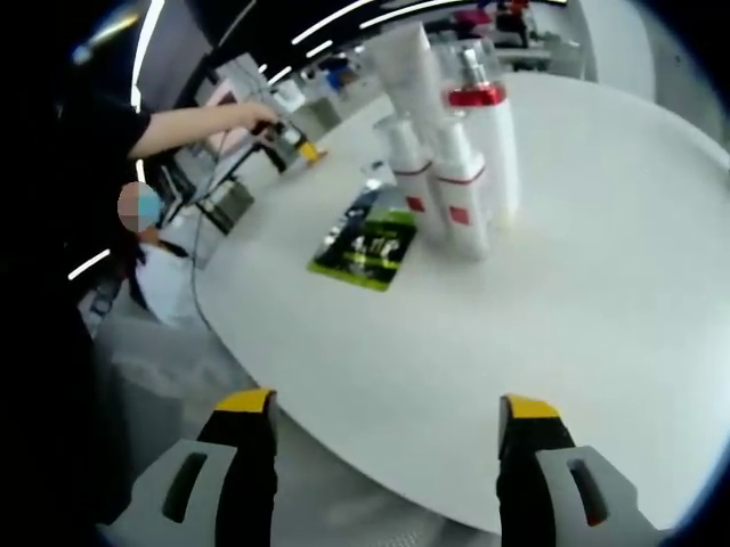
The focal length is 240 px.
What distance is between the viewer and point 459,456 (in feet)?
0.389

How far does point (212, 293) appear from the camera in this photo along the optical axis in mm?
381

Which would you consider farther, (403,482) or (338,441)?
(338,441)

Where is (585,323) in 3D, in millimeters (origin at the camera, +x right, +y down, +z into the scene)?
(146, 27, 126)

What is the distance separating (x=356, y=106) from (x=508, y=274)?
2.984m

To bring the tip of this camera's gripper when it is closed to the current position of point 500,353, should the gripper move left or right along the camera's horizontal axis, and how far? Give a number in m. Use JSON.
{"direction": "right", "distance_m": 0.070}

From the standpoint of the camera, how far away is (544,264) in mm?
164

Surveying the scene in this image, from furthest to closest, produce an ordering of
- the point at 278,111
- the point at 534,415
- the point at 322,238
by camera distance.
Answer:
the point at 278,111, the point at 322,238, the point at 534,415

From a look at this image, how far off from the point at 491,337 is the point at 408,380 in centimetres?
6.5

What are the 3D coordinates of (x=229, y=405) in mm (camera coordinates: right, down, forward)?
(-67, 53, 83)

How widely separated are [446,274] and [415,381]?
9.2 cm

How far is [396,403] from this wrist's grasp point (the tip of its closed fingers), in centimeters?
4.0

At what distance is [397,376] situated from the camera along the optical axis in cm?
16.7

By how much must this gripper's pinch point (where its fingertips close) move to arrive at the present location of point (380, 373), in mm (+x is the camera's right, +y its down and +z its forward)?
(-11, 11, 46)

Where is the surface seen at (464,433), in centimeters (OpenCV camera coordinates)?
(5.3, 9.4, 12.6)

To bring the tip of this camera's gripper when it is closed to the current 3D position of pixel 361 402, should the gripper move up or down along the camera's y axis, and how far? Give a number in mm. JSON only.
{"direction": "down", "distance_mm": 32}

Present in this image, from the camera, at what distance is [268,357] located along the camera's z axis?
23.0 cm

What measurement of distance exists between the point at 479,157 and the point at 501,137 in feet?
0.094

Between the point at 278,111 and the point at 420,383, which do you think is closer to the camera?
the point at 420,383

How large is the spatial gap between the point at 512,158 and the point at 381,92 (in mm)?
2720

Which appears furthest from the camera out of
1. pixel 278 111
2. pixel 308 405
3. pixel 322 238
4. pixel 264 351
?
pixel 278 111

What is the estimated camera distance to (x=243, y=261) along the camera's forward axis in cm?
38.3

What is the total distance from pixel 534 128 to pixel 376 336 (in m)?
0.406

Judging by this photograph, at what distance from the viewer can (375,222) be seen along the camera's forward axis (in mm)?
270

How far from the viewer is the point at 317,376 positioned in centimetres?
19.3

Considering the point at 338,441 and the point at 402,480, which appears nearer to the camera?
the point at 402,480

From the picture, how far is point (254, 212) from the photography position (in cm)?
51.0
